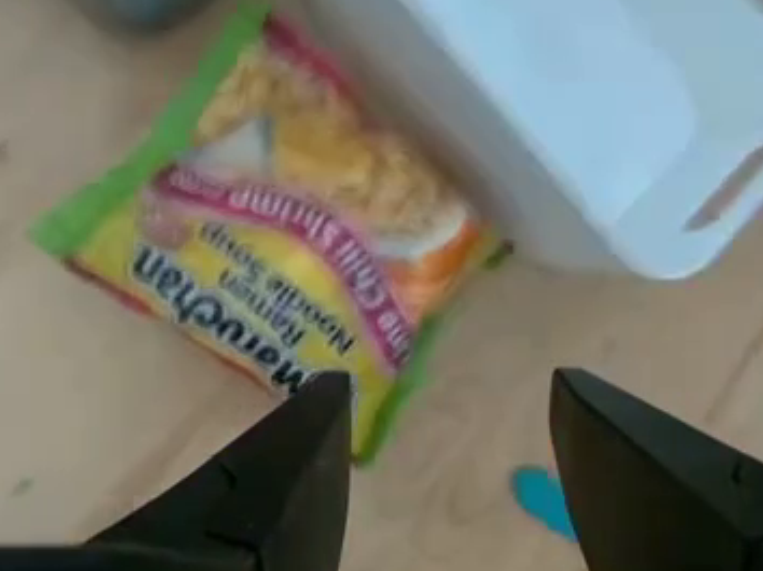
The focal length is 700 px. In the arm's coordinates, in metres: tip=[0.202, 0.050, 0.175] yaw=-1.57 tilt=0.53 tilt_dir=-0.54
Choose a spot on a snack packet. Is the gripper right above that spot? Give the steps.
Snack packet: at (276, 229)
Going straight down, the gripper lands at: (289, 364)
Offset right in the picture ≈ -0.006 m
Offset up in the picture ≈ 0.048 m
Picture right, in the arm's axes = (cos(yaw), sin(yaw)) = (cos(-1.57), sin(-1.57)) = (0.001, -1.000)
Picture up, in the arm's axes = (-sin(yaw), cos(yaw)) = (1.000, 0.001)
Move = offset right * picture right + offset up * picture up = -0.006 * (0.001, -1.000) + 0.048 * (1.000, 0.001) = (0.048, 0.006) m
Goal = tip + move = (0.202, 0.050) + (0.048, 0.006) = (0.250, 0.056) m
Length of the move = sqrt(0.048^2 + 0.006^2) = 0.048 m
Lined up (within 0.02 m)? 0.048 >= 0.02, so no
